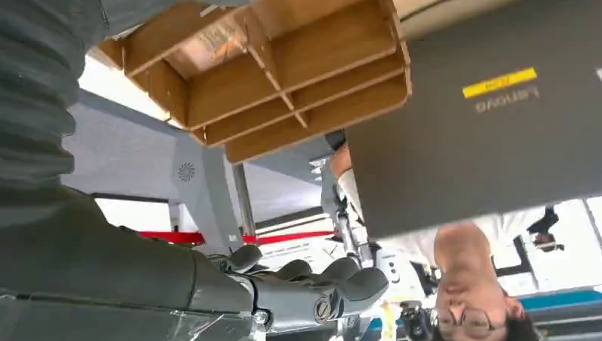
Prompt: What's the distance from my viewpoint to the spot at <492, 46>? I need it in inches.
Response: 15 inches.

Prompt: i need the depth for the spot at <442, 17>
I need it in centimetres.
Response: 41 centimetres.

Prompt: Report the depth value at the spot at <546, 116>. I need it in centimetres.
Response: 34 centimetres.

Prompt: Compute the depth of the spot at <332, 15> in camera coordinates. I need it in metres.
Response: 0.27 metres.

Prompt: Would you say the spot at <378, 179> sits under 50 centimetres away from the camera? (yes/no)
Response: Yes.

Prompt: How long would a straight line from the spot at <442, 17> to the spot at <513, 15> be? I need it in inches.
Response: 3 inches.

